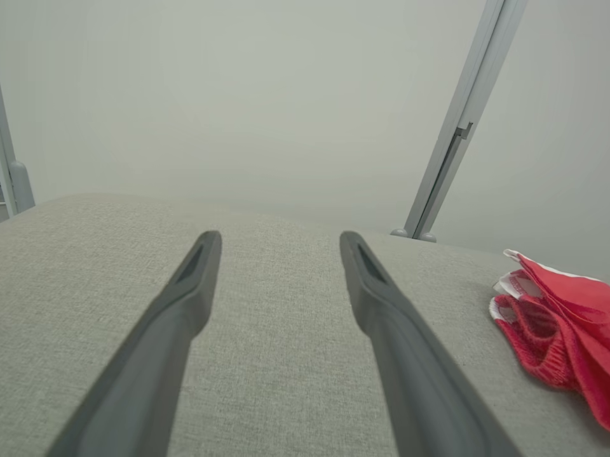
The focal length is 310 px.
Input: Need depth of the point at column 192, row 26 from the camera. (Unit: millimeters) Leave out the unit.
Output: 576
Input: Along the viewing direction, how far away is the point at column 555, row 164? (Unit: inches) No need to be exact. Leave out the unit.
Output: 26
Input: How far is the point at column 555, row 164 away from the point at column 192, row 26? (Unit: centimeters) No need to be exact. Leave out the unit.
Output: 80
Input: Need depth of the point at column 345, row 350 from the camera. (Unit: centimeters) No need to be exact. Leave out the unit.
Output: 24
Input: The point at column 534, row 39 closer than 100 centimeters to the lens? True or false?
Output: true
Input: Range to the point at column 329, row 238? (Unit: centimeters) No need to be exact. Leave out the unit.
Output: 41
